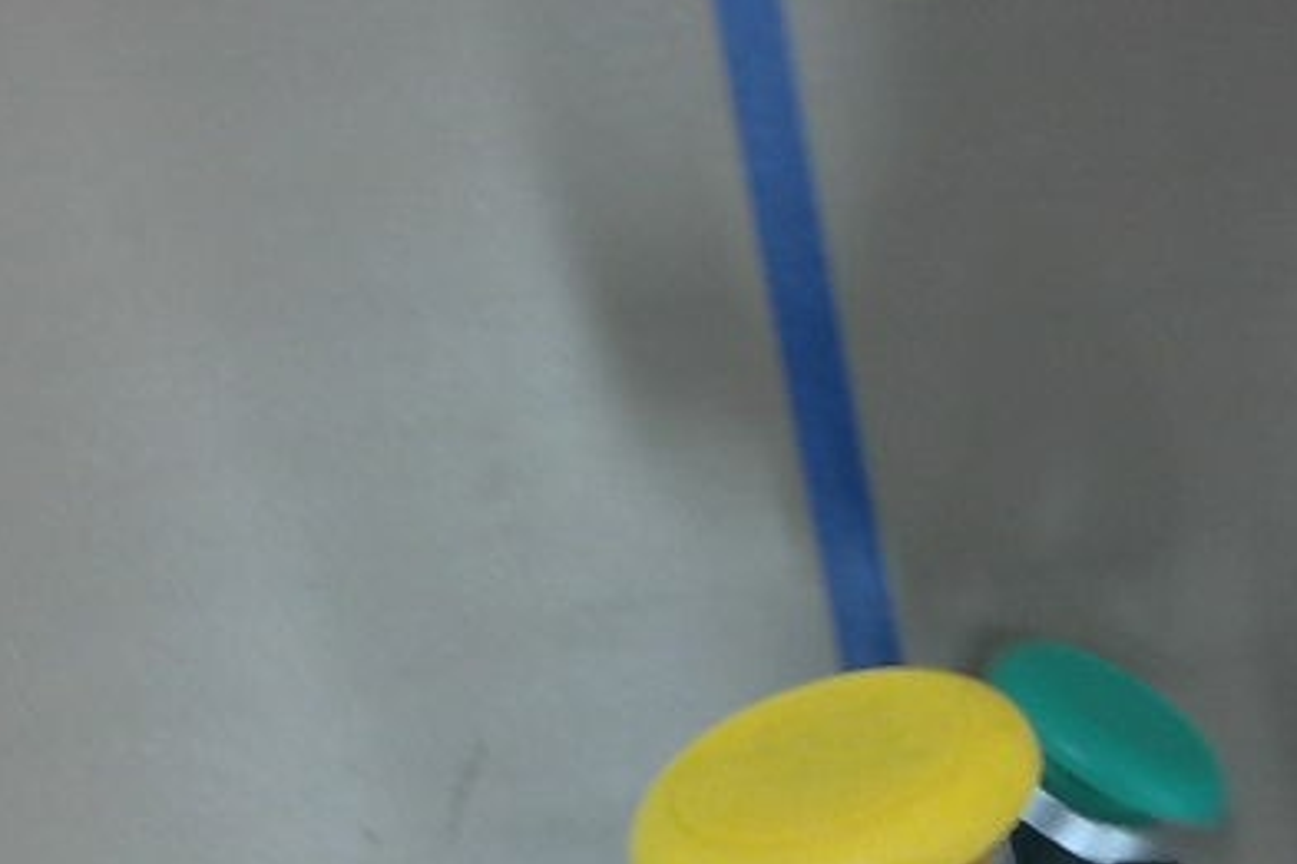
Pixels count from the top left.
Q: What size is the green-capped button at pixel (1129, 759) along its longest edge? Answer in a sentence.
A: I'd guess 0.038m.
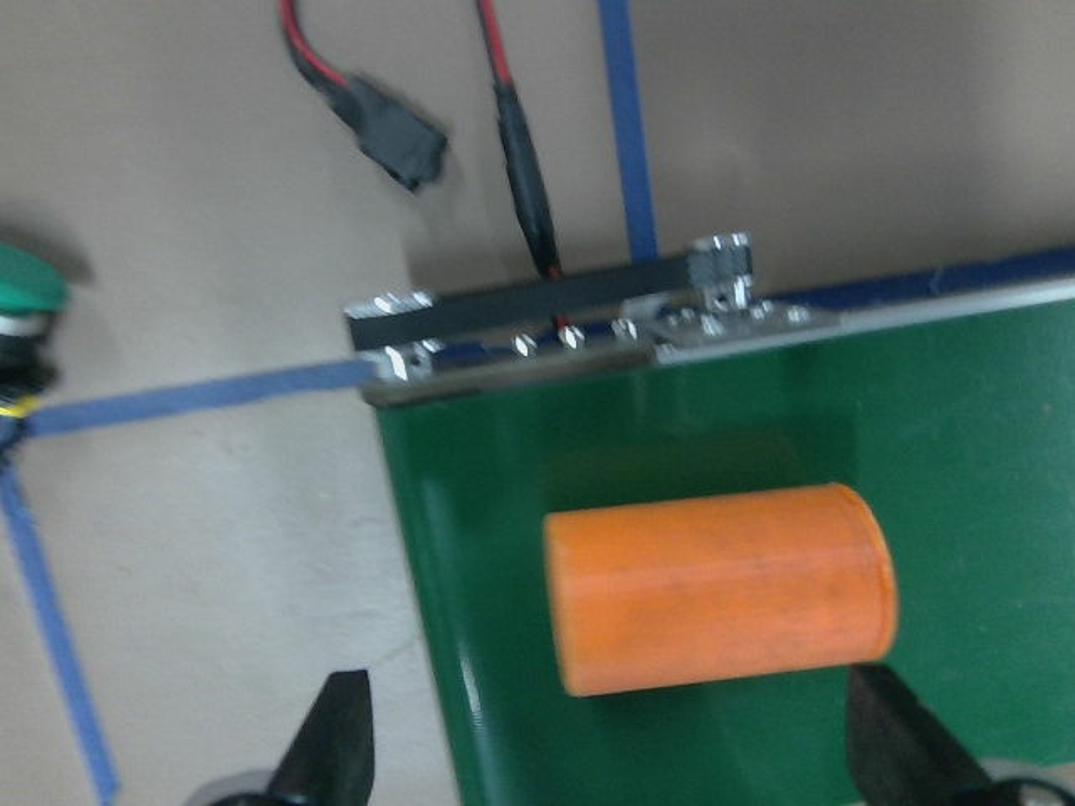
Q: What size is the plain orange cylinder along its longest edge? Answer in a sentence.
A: I'd guess 0.088m.
